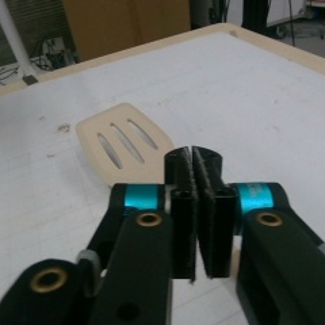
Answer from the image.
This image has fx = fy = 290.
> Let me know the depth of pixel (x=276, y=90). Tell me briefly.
Maybe 37.4 cm.
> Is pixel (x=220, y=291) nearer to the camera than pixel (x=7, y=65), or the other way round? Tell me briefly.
Pixel (x=220, y=291).
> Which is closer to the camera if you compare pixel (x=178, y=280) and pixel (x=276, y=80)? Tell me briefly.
That would be pixel (x=178, y=280).
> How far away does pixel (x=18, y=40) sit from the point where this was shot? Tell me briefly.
192.4 cm, roughly.
